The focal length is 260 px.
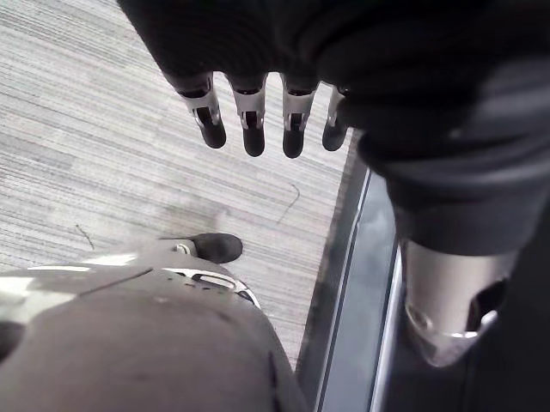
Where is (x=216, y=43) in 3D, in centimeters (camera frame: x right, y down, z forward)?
(-2.0, -5.0, 7.8)

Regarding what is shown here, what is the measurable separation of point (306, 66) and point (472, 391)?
70.0cm

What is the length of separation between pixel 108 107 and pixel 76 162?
0.131m

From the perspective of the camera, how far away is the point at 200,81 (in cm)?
10.7

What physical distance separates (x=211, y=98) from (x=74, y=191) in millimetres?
536

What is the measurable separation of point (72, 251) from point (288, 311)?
0.453m

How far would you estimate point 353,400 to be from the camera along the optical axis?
482 millimetres

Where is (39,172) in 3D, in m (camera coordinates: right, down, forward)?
(-0.470, -0.079, 0.505)

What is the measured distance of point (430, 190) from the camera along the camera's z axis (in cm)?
6.1

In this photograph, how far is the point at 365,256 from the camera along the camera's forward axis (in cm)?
50.9

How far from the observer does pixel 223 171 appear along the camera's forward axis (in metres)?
0.595

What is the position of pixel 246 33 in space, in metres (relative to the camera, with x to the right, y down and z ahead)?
(-0.010, -0.050, 0.072)

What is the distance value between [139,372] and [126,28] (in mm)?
732

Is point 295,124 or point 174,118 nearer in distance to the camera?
point 295,124

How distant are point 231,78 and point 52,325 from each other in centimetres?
11.4

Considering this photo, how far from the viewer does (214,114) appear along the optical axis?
14.8cm

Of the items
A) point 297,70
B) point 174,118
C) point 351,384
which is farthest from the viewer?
point 174,118

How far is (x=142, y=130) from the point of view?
1.836 ft

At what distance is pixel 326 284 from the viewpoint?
22.75 inches

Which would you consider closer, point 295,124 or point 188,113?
point 295,124

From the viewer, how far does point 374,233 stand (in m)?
0.521

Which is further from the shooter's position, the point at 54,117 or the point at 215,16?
the point at 54,117

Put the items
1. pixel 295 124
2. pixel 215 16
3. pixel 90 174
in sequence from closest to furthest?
pixel 215 16 < pixel 295 124 < pixel 90 174
